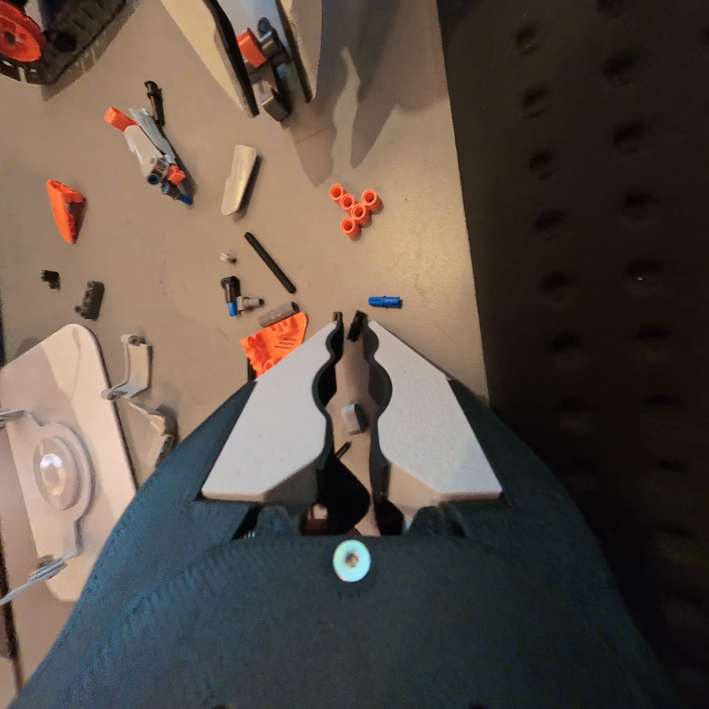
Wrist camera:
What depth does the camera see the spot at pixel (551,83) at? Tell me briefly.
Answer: Around 10.1 cm.
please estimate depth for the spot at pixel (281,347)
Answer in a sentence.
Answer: I'd say 17.1 cm.
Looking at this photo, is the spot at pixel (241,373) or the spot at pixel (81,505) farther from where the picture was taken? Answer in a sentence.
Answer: I think the spot at pixel (81,505).
